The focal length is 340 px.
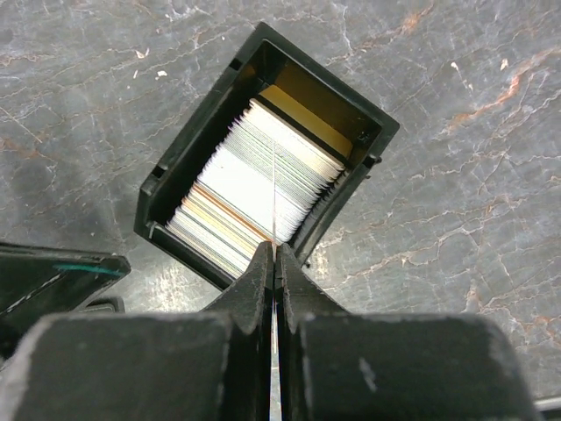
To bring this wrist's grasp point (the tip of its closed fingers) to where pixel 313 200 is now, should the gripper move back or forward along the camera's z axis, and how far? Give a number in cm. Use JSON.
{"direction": "forward", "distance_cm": 11.9}

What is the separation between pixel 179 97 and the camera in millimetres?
307

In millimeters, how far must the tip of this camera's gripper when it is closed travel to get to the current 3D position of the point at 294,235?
120

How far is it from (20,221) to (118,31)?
7.53 inches

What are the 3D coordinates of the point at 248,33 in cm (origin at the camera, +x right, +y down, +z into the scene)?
(-2.8, -16.1, 30.8)

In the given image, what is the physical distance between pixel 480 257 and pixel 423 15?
0.762 feet

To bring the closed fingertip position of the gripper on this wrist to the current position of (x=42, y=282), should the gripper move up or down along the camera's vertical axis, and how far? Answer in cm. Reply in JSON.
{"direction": "down", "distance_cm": 2.3}

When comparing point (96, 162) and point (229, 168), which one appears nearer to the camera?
point (229, 168)

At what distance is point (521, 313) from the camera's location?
12.83 inches

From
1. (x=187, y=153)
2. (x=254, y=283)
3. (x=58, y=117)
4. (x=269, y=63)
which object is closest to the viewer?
(x=254, y=283)

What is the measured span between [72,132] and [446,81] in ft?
1.13

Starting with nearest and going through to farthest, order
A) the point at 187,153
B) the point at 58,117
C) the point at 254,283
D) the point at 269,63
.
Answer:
the point at 254,283 < the point at 187,153 < the point at 269,63 < the point at 58,117

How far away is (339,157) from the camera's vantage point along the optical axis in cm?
27.0

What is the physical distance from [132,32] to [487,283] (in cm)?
40.2

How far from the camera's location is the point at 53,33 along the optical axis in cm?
30.2

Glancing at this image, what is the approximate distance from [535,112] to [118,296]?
42.4 cm

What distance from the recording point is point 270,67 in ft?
0.87

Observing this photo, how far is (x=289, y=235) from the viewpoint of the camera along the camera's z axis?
268 mm

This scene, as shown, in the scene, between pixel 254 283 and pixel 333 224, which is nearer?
pixel 254 283

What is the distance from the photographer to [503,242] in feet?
1.06

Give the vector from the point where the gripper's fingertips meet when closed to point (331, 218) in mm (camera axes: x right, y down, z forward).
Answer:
(38, -13, 86)

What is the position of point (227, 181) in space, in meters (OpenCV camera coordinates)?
(-0.040, -0.024, 0.264)

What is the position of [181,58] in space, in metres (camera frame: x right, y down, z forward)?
(-0.087, -0.138, 0.306)

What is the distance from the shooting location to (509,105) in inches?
12.62

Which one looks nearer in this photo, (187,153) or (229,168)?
(187,153)

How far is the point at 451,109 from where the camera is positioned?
12.52 inches

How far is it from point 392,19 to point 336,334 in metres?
0.35
